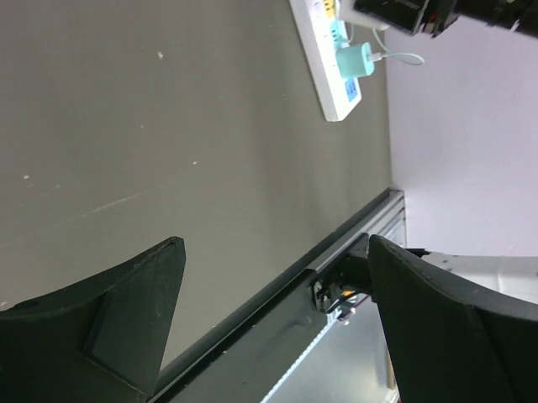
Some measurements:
Operator: Relative to the power strip near (322, 33), is a leftward gripper move in the camera view a move away from or toward it?
Robot: Away from
Operator: If the gripper must move away from the teal plug near (354, 59), should it shift right or left in this view?
Robot: Left
